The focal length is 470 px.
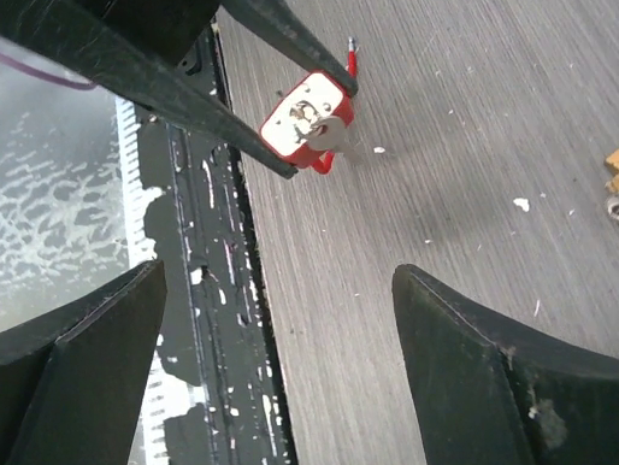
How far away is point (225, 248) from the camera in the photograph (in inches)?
15.57

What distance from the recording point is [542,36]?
322mm

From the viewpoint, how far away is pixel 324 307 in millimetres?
345

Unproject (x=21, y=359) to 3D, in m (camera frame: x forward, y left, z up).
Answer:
(0.071, 0.045, -0.020)

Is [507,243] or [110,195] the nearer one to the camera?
[507,243]

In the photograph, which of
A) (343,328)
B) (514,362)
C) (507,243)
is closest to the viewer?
(514,362)

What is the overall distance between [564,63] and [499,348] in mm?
295

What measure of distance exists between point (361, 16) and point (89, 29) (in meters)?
0.298

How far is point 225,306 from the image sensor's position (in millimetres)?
382

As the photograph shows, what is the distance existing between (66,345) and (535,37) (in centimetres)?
34.7

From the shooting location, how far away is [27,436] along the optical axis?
70mm

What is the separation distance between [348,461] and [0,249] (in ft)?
1.519

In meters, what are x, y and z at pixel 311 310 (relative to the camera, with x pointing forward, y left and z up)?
(0.349, -0.001, -0.057)

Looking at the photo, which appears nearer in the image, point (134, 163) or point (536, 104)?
point (536, 104)

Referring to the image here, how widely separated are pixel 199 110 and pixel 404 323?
0.100 metres

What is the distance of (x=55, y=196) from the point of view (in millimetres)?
510

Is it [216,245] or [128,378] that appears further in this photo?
[216,245]

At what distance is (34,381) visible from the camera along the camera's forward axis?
0.236ft

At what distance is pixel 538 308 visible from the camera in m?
0.286

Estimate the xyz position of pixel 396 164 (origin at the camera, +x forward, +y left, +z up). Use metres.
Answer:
(0.346, -0.063, 0.050)

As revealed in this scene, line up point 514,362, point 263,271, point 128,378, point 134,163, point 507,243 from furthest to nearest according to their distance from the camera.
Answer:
1. point 134,163
2. point 263,271
3. point 507,243
4. point 128,378
5. point 514,362

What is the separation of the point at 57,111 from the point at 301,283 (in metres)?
0.403

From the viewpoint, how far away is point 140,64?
154 mm
